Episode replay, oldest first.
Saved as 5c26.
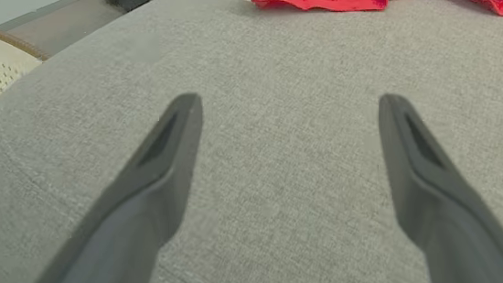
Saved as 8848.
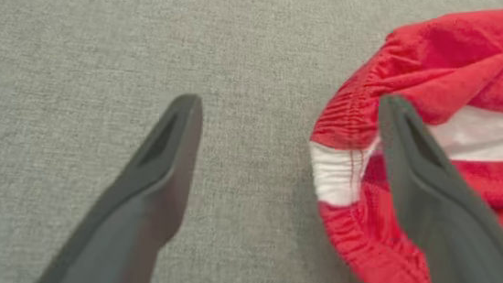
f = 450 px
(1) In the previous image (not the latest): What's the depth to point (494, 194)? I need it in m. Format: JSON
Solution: {"result_m": 0.236}
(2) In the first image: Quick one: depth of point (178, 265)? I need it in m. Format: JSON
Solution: {"result_m": 0.219}
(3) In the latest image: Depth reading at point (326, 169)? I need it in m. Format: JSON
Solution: {"result_m": 0.158}
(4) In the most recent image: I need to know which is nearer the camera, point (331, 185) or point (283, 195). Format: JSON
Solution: {"result": "point (331, 185)"}
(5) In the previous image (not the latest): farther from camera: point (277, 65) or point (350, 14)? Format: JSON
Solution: {"result": "point (350, 14)"}
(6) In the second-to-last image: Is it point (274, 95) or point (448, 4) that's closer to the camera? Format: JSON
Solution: {"result": "point (274, 95)"}
